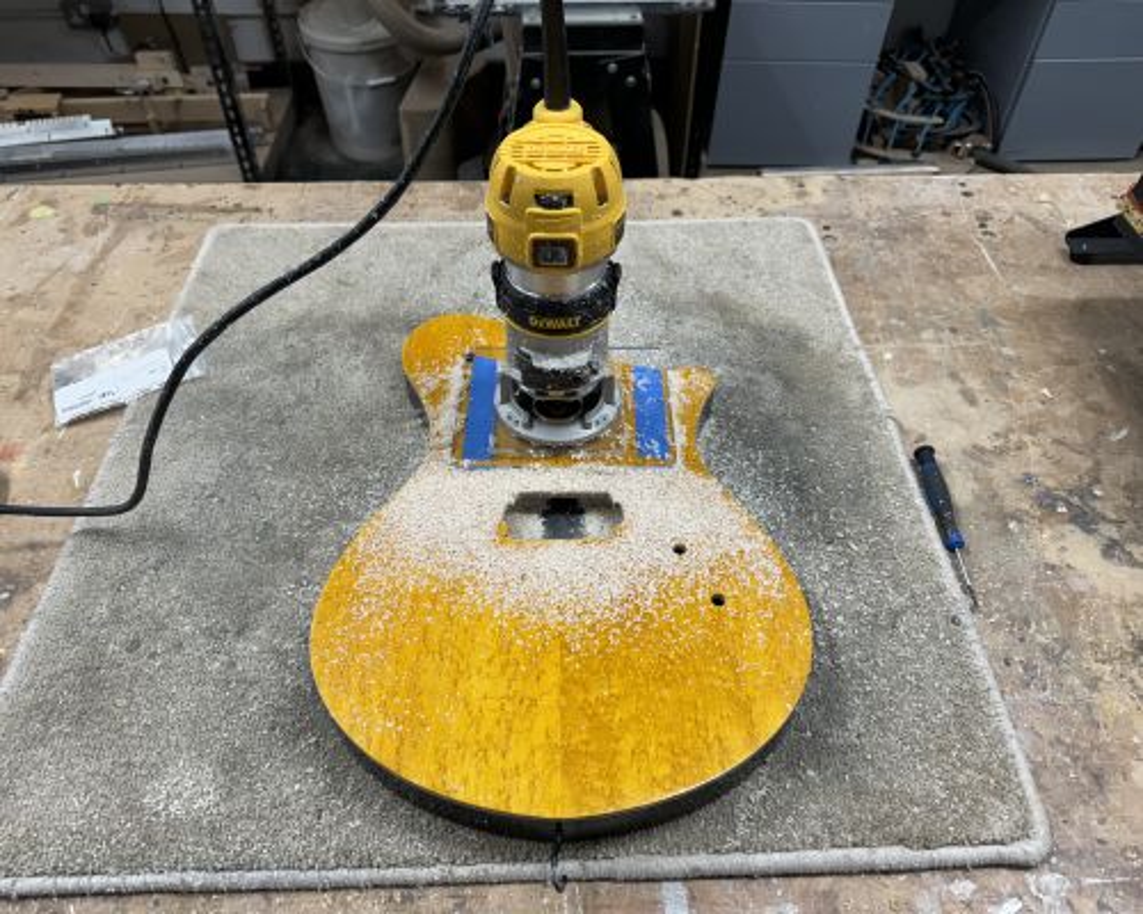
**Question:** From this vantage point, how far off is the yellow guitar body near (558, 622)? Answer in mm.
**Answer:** 635 millimetres.

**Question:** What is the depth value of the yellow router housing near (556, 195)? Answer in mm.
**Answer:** 618 millimetres.

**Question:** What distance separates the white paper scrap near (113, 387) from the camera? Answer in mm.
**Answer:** 858 millimetres.

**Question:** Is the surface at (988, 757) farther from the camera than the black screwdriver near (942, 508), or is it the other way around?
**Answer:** The black screwdriver near (942, 508).

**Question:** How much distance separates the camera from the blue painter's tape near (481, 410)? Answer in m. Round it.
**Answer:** 0.77 metres.

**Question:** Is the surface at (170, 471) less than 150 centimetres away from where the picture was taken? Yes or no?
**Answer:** Yes.

